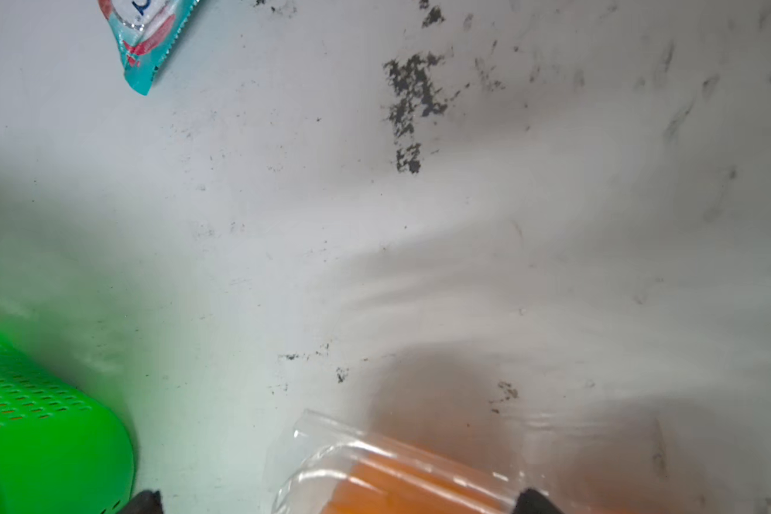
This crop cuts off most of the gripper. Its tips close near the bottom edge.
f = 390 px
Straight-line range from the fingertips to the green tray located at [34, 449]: 18 cm.
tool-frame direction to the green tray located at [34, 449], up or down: Down.
